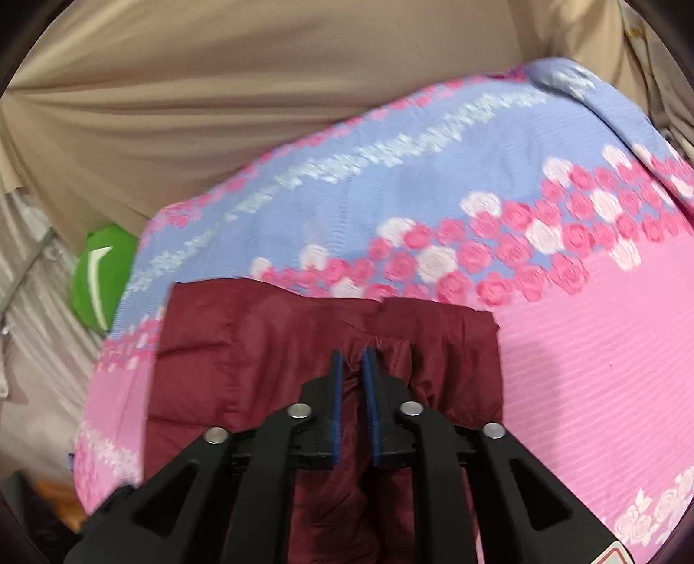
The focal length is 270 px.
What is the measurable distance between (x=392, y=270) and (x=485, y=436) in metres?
0.200

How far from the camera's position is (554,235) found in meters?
0.177

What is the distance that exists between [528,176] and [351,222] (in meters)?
0.208

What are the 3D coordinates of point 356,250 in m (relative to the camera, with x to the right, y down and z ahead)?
(0.010, -0.045, 0.284)

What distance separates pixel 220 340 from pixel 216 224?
393mm

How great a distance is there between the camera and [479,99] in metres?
0.276

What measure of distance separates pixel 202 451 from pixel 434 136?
38.2 centimetres

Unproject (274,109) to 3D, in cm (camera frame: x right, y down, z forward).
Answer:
(-14.1, -35.8, 41.7)

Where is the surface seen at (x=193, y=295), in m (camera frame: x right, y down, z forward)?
(-0.126, 0.002, 0.194)

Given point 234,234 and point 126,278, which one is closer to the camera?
point 234,234

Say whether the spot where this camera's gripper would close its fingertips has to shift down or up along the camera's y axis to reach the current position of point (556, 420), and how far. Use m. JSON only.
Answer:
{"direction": "down", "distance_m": 0.044}

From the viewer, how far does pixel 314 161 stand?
390 millimetres

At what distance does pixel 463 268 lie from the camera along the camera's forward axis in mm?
213

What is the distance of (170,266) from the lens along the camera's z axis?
51.6cm

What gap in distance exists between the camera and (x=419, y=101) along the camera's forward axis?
34.4 cm

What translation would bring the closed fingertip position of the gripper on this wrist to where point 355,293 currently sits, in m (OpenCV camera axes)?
(0.007, -0.036, 0.130)

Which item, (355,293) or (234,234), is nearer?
(355,293)

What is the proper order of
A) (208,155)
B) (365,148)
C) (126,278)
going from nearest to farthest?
(365,148), (208,155), (126,278)

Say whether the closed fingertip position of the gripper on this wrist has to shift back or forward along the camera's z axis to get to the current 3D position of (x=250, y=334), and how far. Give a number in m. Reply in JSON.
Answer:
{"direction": "forward", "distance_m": 0.035}

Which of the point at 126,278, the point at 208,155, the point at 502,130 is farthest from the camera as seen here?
the point at 126,278

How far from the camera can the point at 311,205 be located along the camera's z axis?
13.70 inches

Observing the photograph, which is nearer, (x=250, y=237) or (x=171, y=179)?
(x=250, y=237)

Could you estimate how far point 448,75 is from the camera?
33.1 cm

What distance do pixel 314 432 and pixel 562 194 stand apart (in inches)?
11.04

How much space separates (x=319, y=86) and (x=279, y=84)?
0.243 ft

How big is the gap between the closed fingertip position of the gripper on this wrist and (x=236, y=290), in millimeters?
109

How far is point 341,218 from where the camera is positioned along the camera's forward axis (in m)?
0.314
